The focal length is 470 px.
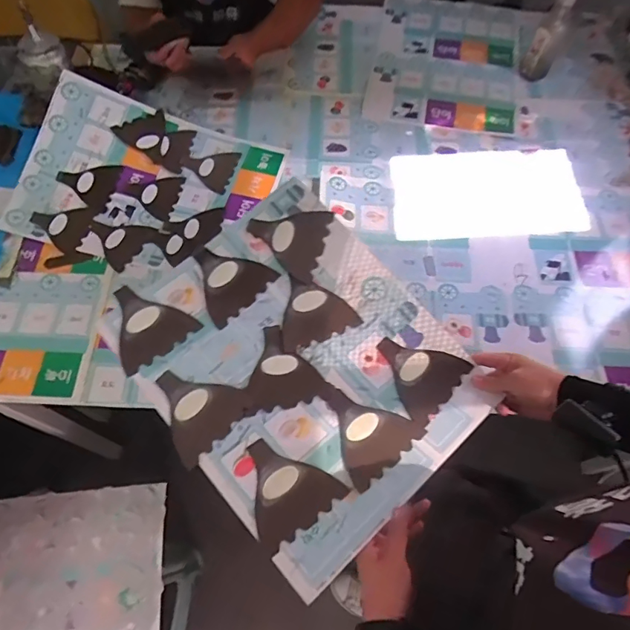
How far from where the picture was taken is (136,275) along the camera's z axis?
0.916m

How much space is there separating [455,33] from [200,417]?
844 millimetres

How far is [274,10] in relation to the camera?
105.9 centimetres

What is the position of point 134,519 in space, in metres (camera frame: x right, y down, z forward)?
(-0.379, 0.430, 0.994)

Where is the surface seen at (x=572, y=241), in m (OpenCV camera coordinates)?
(0.504, -0.145, 0.925)

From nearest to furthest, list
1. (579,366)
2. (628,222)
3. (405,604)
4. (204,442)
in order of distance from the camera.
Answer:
(405,604), (204,442), (579,366), (628,222)

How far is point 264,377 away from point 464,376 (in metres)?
0.283

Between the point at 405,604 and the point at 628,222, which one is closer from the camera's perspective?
the point at 405,604

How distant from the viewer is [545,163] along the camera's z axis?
1.003 metres

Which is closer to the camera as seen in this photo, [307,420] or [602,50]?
[307,420]

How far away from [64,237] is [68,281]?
96mm

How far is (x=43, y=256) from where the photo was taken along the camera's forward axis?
0.922 m

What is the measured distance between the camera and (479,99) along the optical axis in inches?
37.82

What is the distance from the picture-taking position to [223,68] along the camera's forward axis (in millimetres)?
947

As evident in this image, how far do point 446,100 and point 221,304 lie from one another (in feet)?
2.173

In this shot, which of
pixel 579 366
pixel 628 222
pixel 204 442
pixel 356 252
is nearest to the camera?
pixel 204 442

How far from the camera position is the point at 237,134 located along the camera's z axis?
3.395 ft

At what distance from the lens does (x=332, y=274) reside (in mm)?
701

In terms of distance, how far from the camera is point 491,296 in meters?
0.888

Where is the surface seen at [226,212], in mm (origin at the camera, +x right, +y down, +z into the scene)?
(-179, -207, 960)

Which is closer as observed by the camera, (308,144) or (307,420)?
(307,420)

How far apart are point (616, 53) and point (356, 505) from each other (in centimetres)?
93.2

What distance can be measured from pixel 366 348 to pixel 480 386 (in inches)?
6.61
